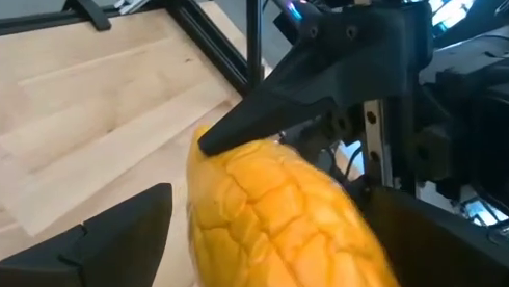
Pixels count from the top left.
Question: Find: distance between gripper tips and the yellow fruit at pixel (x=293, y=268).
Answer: 3.2 centimeters away.

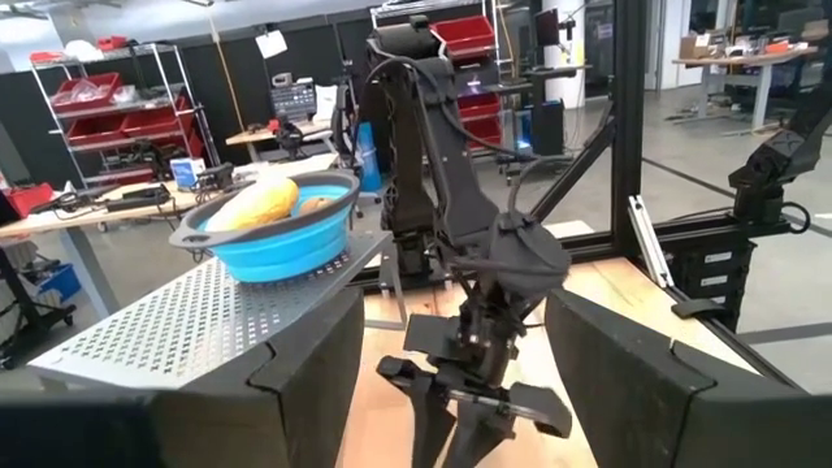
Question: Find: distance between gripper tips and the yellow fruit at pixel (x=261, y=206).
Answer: 39.4 centimeters away.

